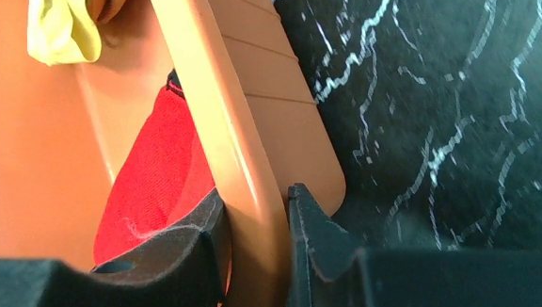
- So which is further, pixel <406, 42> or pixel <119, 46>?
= pixel <119, 46>
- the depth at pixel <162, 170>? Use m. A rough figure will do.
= 0.25
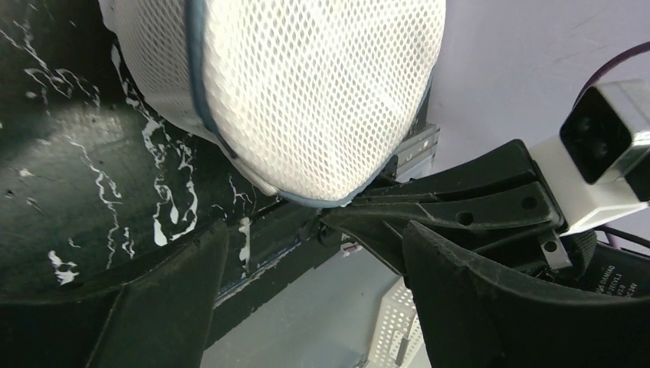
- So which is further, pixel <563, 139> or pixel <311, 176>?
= pixel <563, 139>
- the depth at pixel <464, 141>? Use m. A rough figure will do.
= 0.67
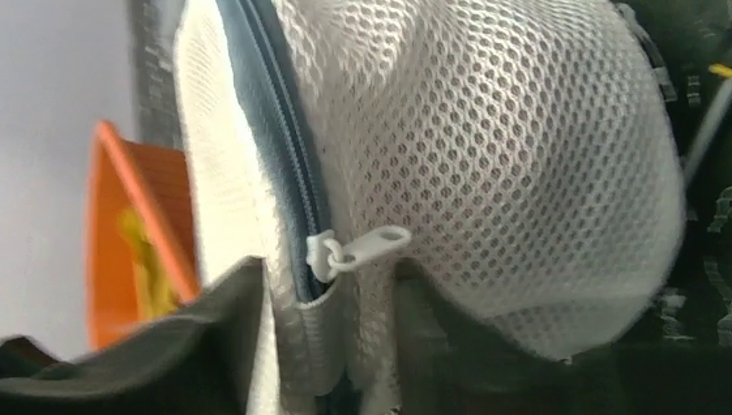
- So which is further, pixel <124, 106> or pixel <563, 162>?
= pixel <124, 106>
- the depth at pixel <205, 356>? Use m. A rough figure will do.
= 0.09
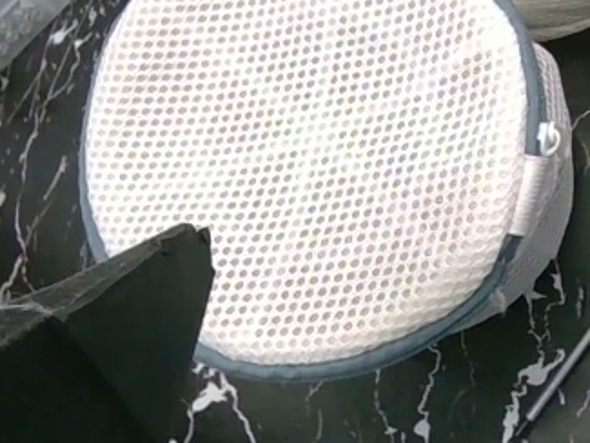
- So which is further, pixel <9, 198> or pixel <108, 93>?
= pixel <9, 198>
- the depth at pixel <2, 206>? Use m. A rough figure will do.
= 0.52
